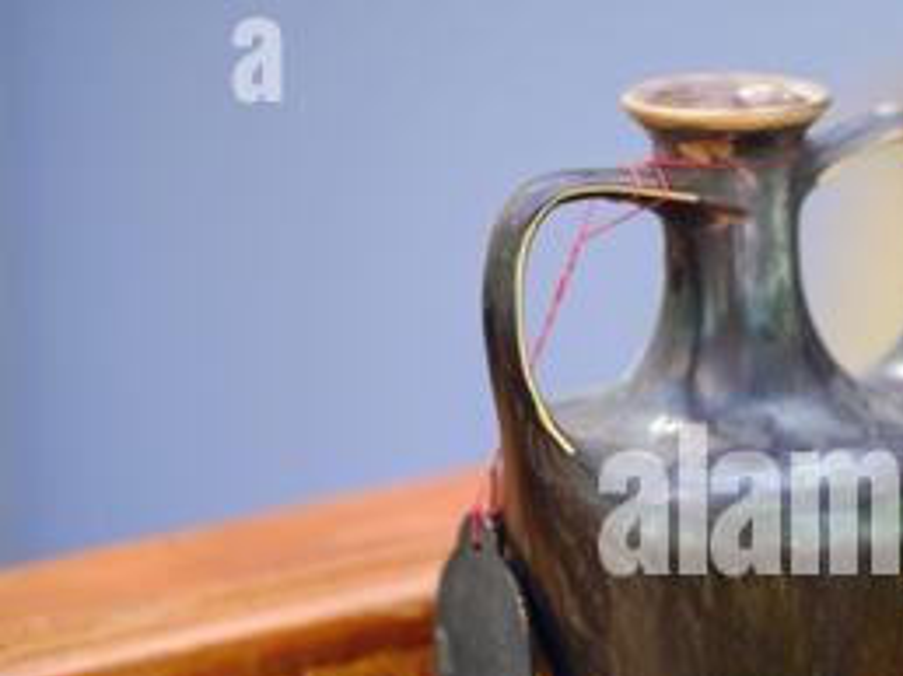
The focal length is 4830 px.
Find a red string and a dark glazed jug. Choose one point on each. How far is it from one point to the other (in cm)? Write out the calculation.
Red string: at (561, 295), depth ≈ 133.3 cm
Dark glazed jug: at (722, 649), depth ≈ 126.8 cm
Difference across the image ≈ 10.7 cm
Depth difference = 133.3 − 126.8 = 6.5 cm
Total distance = √(difference across the image² + depth difference²) = √(10.7² + 6.5²) = 12.5 cm
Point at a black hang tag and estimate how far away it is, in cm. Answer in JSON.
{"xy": [484, 670], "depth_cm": 130.9}
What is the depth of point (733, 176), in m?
1.286
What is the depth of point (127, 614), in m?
1.364
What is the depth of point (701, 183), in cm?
128.5
